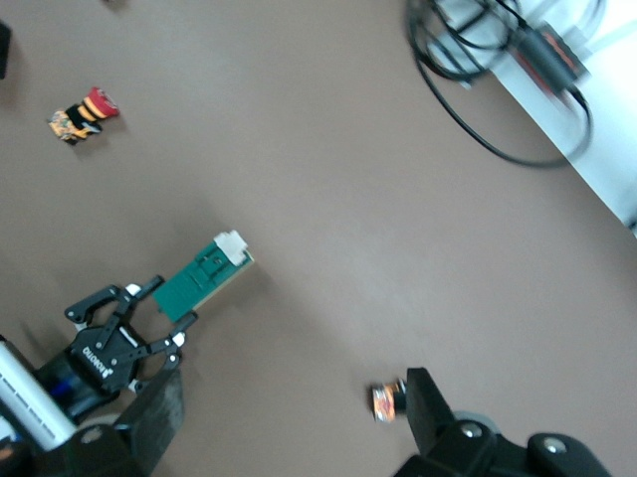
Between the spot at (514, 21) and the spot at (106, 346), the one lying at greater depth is the spot at (514, 21).
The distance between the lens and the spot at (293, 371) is 18.9 inches.
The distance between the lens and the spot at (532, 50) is 18.6 inches.
